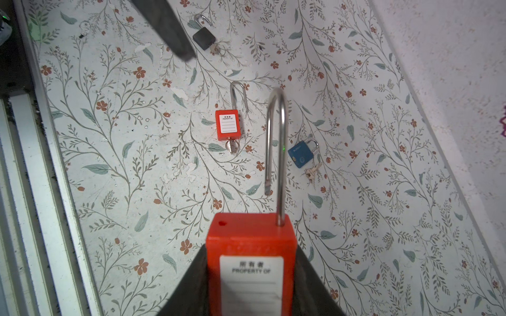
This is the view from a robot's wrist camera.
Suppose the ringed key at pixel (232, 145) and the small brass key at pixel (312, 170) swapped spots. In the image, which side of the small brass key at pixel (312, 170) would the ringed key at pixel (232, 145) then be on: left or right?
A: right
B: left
A
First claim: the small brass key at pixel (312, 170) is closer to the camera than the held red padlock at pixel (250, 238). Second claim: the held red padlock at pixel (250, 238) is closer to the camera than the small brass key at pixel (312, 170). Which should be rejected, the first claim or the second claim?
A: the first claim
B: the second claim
A
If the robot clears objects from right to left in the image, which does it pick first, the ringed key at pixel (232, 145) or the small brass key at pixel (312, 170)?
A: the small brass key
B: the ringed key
A
